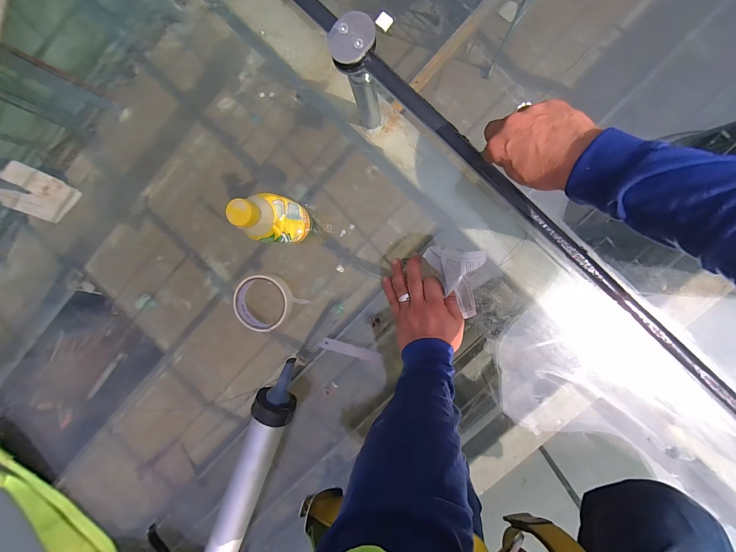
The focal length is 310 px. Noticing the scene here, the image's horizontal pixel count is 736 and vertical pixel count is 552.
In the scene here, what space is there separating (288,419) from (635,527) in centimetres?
47.1

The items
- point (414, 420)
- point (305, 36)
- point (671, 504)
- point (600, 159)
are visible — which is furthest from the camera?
point (305, 36)

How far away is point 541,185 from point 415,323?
23.1 centimetres

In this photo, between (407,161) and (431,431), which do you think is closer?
(431,431)

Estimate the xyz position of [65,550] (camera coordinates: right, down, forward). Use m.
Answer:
(-0.587, 0.532, 0.602)

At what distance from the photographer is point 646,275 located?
44.0 cm

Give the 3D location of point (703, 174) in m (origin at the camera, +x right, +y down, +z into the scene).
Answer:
(0.233, -0.070, 0.215)

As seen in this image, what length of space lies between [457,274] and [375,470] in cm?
25.3

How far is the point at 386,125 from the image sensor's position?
75.6 centimetres

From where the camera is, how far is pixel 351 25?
17.62 inches

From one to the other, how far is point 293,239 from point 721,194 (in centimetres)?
41.3

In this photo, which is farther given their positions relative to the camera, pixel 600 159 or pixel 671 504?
pixel 671 504

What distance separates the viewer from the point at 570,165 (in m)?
0.281

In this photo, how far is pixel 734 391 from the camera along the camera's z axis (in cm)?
43.6

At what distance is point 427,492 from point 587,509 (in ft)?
1.225

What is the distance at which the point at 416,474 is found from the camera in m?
0.248

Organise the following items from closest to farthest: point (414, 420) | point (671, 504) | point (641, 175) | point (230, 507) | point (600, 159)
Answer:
point (641, 175) < point (600, 159) < point (414, 420) < point (671, 504) < point (230, 507)

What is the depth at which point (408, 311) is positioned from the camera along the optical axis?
44.9cm

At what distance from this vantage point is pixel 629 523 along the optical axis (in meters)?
0.386

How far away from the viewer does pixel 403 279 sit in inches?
18.10

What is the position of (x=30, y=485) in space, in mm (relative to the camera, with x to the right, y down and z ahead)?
(-701, 434, 643)

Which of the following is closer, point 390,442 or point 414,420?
point 390,442

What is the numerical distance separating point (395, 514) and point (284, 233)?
12.61 inches
